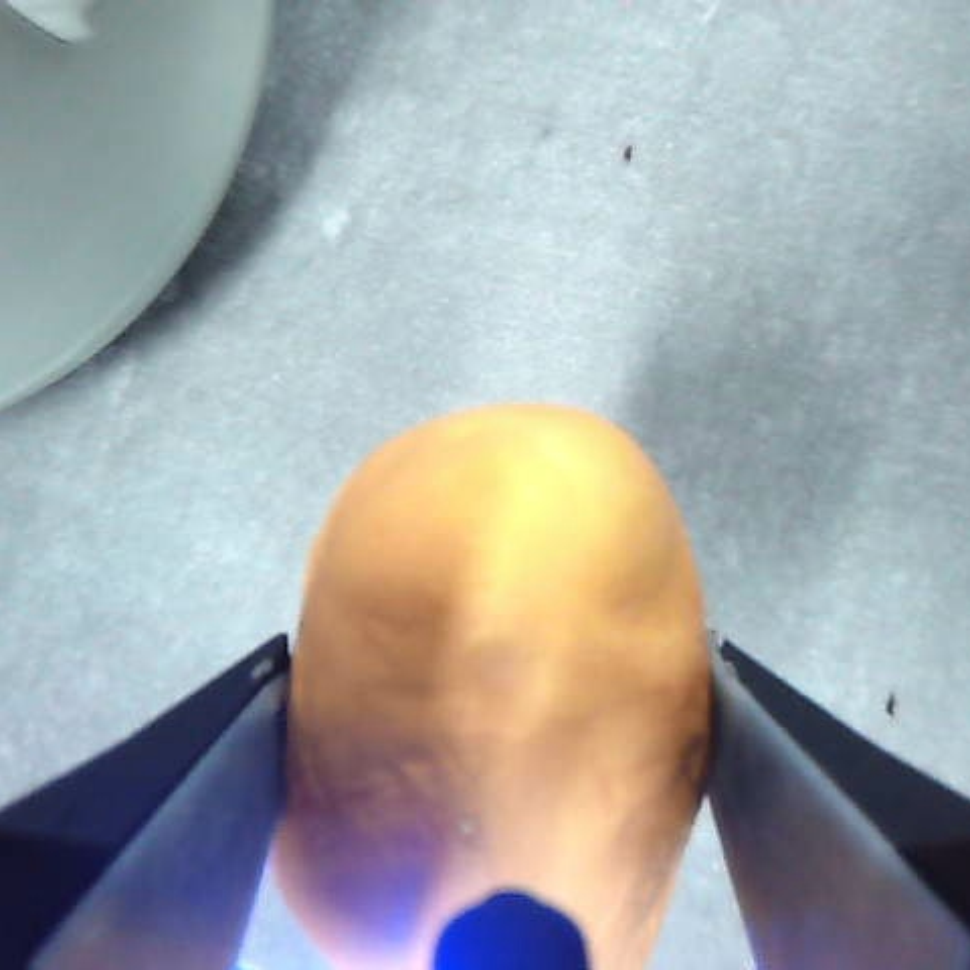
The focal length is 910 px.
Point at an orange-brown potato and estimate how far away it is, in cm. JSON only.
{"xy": [502, 702], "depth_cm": 9.4}
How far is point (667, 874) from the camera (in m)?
0.109
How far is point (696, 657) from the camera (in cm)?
11.5
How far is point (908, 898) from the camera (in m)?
0.077
